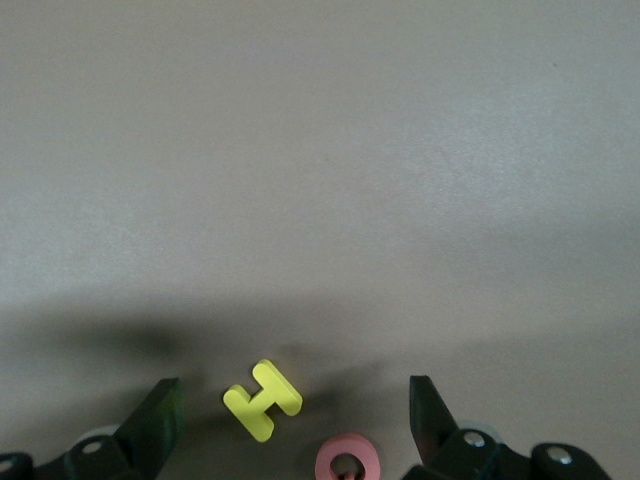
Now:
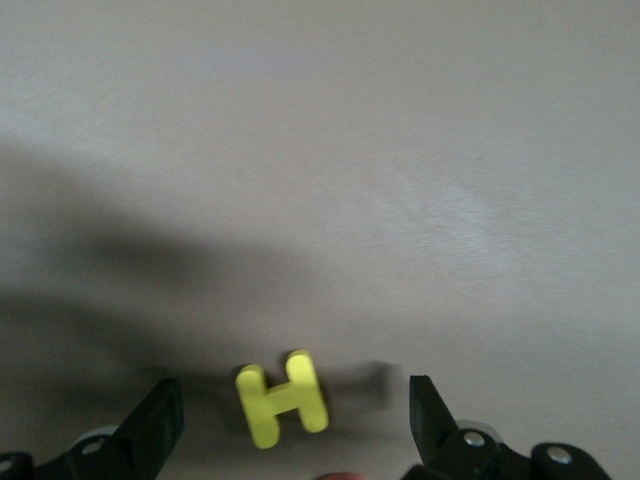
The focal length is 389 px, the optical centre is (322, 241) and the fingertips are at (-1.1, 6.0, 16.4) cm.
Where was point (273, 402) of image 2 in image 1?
[256, 405]
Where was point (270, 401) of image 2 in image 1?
[254, 405]
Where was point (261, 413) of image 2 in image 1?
[254, 416]
